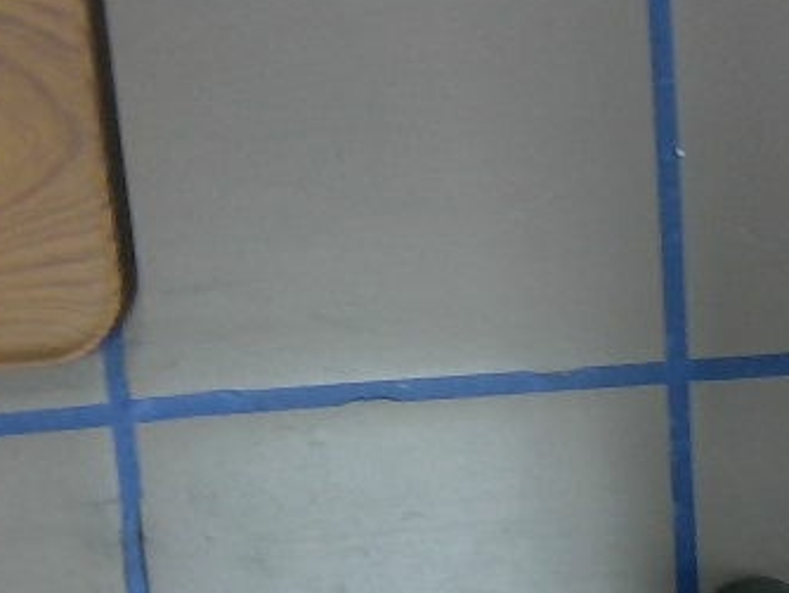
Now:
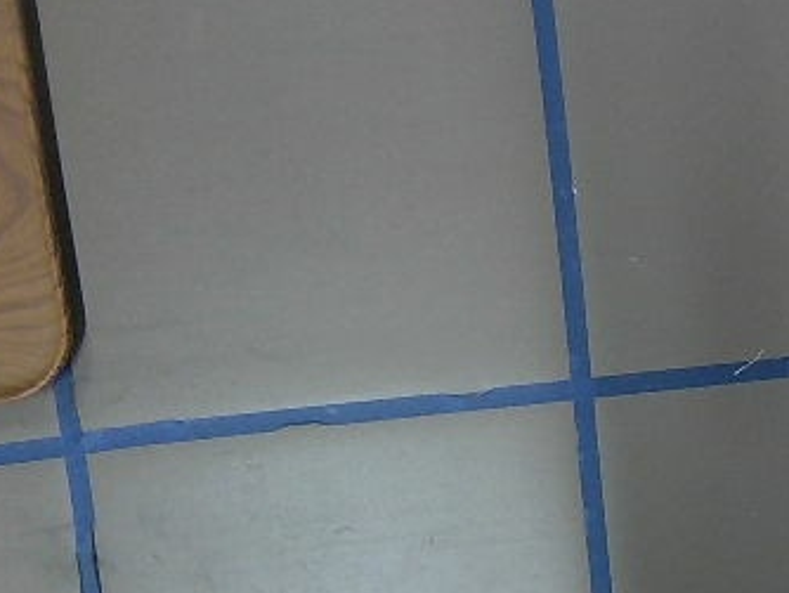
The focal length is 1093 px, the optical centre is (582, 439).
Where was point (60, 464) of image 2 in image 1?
[106, 433]
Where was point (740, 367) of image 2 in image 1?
out of view
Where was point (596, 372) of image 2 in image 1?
[694, 353]
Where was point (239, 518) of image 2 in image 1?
[298, 498]
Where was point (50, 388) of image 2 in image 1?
[98, 351]
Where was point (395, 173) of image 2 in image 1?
[481, 126]
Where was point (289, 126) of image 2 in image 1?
[366, 70]
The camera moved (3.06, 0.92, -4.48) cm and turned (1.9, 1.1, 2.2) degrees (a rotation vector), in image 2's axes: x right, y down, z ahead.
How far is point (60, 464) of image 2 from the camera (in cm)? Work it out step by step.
Match in image 1: (106, 433)
Lens distortion: small
With the camera's turn undone = (106, 433) rotated by (-1.9, -1.1, -2.2) degrees = (81, 488)
Shift in y = 488 - 464 = 24 px
Pixels from centre = 488 - 439 = 49 px
Depth = (focal length × move down - pixels from centre × move ahead) / shift = (1093 × 0.92 - 49 × (-4.48)) / 24 = (1005.56 - (-219.52)) / 24 = 1225.08 / 24 = 51.0 cm
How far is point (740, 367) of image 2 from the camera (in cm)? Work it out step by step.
Match in image 1: out of view, so can't triangulate
Depth ≈ 51.9 cm
